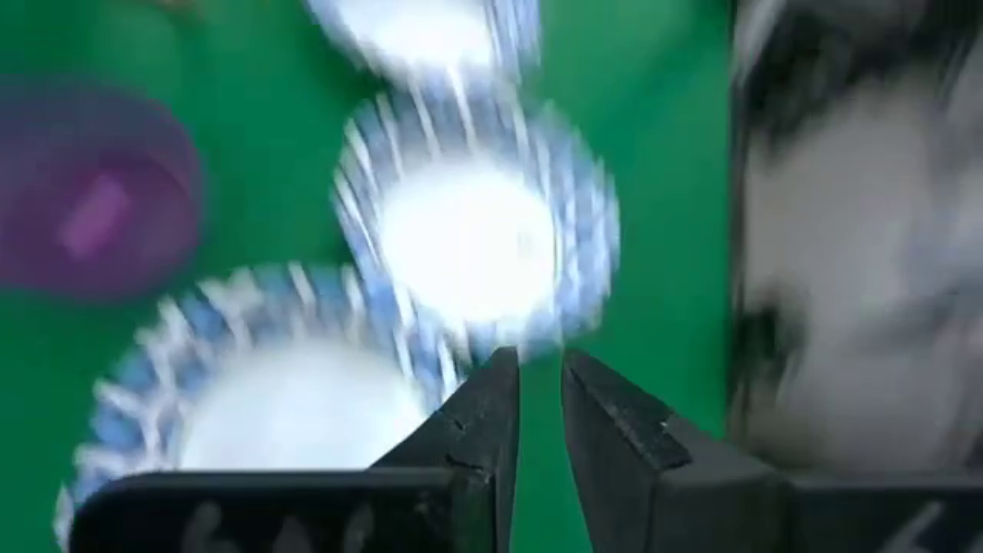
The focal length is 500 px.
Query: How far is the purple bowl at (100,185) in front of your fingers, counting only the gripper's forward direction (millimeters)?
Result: Around 182 mm to go.
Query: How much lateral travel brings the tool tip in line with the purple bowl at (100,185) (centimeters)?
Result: My estimate is 23.4 cm to the left.
